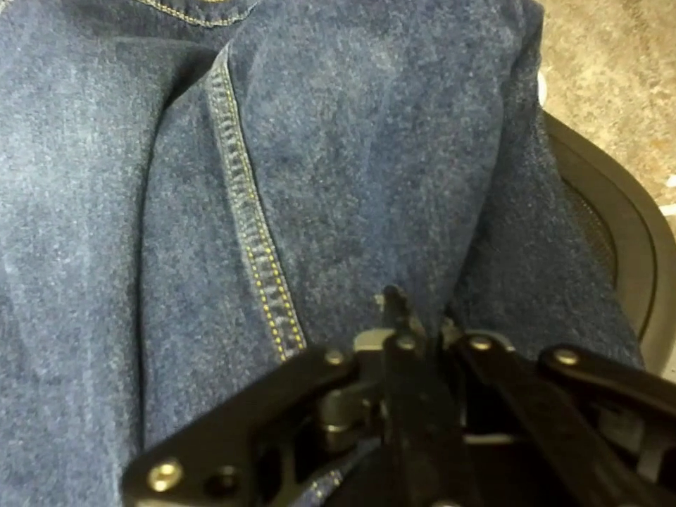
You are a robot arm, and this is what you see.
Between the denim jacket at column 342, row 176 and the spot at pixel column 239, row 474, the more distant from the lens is the denim jacket at column 342, row 176.
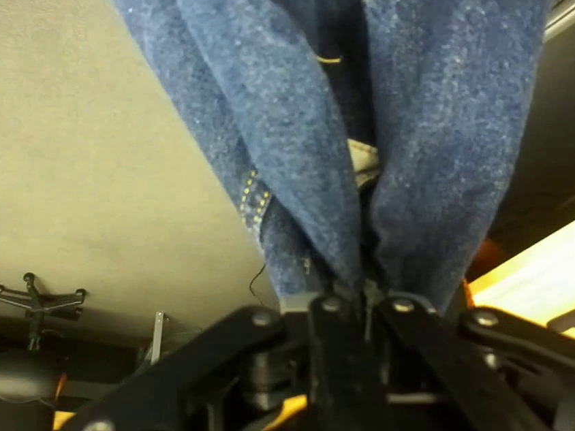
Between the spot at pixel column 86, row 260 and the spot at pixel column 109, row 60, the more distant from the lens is the spot at pixel column 86, row 260.
